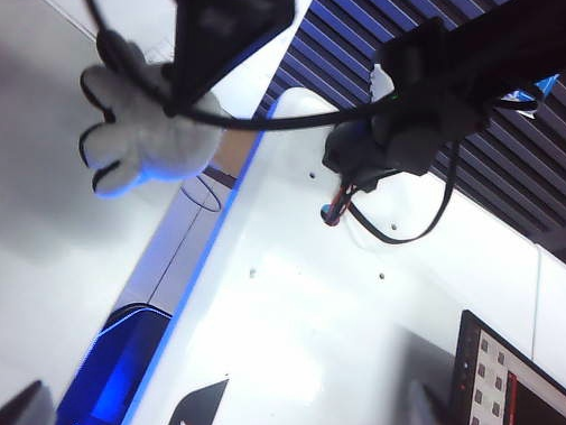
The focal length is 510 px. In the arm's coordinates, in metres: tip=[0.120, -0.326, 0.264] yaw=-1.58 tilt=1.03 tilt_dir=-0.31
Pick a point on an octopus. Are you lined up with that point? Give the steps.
Octopus: pixel (140, 135)
Going straight down, the gripper lands at: (71, 416)
Offset right in the image ≈ -0.003 m
Offset up in the image ≈ 0.128 m
Image right, in the arm's axes = (cos(yaw), sin(yaw)) = (cos(-1.58), sin(-1.58)) = (-0.009, -1.000)
Image up, in the arm's axes = (-sin(yaw), cos(yaw)) = (1.000, -0.009)
Move = offset right * image right + offset up * image up = -0.003 * (-0.009, -1.000) + 0.128 * (1.000, -0.009) = (0.128, 0.002) m
Goal = tip + move = (0.120, -0.326) + (0.128, 0.002) = (0.248, -0.324) m
Length of the move = sqrt(0.128^2 + 0.002^2) = 0.128 m
Lined up (within 0.02 m)? 0.128 >= 0.02, so no
